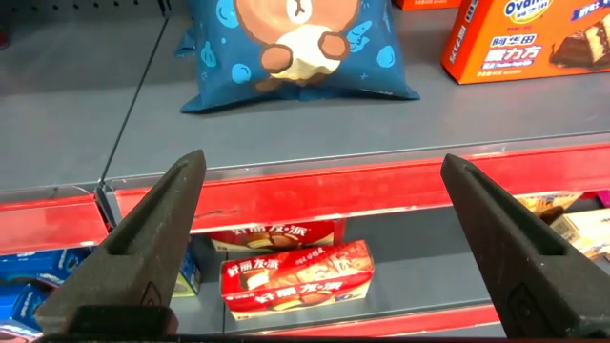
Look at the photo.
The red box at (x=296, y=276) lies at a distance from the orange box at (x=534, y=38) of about 40.0cm.
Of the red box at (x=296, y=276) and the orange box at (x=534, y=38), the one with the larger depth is the red box.
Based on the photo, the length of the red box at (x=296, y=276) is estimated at 23.4cm.
